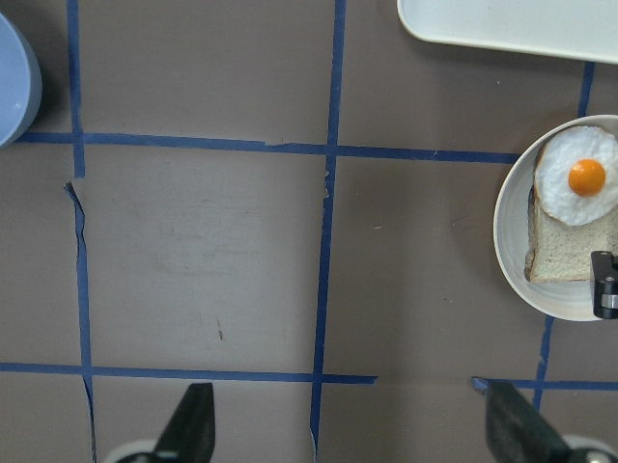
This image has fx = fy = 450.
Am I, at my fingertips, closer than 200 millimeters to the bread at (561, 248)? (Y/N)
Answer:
N.
